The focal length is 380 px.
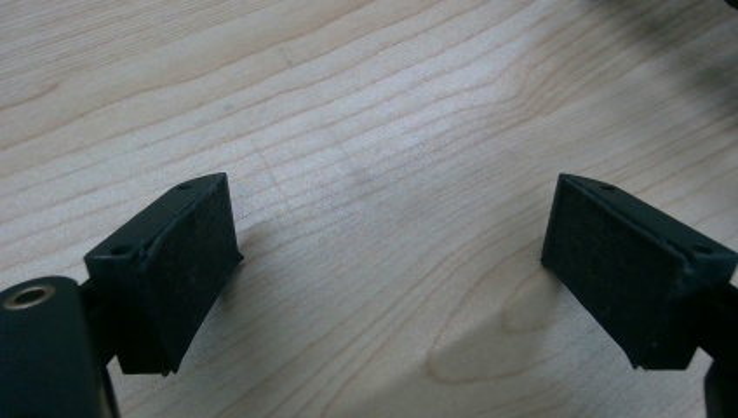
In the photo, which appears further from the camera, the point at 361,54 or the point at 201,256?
the point at 361,54

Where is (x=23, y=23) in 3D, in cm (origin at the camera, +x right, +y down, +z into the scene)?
(-14.0, -7.5, 15.3)

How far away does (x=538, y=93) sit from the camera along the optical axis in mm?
155

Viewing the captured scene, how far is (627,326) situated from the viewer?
80 mm

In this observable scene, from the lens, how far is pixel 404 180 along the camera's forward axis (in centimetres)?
14.0

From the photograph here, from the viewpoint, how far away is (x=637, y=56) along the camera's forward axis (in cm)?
16.4

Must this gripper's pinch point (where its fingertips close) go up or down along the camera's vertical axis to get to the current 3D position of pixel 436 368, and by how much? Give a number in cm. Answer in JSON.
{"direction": "down", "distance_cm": 5.6}

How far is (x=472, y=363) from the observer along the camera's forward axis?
12.2 cm

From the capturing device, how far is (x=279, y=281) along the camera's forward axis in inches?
4.99

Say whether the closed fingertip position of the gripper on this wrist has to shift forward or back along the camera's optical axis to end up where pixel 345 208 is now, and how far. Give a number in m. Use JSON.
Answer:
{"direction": "forward", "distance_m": 0.028}

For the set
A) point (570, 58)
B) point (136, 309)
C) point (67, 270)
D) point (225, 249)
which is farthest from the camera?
point (570, 58)

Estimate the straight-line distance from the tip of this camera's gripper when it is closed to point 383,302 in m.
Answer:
0.040

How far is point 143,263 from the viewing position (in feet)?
0.211

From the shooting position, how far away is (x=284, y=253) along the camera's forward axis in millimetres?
130

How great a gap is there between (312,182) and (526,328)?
8.9 cm

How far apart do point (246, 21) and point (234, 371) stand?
0.448 feet

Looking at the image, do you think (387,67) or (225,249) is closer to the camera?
(225,249)

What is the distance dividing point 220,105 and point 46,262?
79mm

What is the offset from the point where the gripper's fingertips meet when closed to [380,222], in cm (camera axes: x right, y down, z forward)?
(-0.1, 0.9, 2.7)

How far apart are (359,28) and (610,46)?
110mm

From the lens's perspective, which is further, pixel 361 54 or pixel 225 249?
pixel 361 54

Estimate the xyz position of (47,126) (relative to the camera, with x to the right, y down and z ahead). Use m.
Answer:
(-0.120, -0.031, 0.140)

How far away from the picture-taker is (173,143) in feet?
0.459

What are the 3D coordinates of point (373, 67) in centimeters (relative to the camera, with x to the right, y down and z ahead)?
(0.2, -5.8, 15.5)

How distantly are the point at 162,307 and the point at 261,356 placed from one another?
5.8cm

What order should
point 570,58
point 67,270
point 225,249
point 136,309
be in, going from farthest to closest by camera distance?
1. point 570,58
2. point 67,270
3. point 225,249
4. point 136,309
